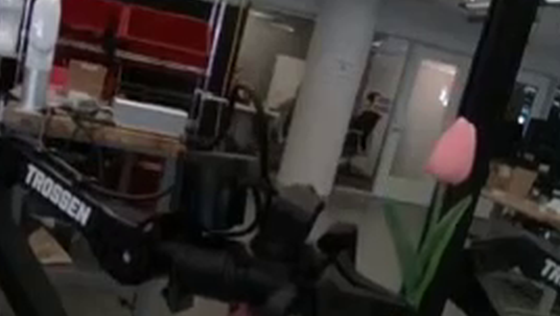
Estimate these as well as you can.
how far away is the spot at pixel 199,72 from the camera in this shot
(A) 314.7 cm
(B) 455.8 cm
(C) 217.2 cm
B
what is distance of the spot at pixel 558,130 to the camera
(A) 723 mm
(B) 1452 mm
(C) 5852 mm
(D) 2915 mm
C
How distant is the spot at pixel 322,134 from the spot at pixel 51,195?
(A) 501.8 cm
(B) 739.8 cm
A
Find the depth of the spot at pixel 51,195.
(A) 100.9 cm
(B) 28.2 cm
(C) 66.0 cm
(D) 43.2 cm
C
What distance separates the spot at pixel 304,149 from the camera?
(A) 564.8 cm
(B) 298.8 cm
A
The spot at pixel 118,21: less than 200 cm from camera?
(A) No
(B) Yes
A
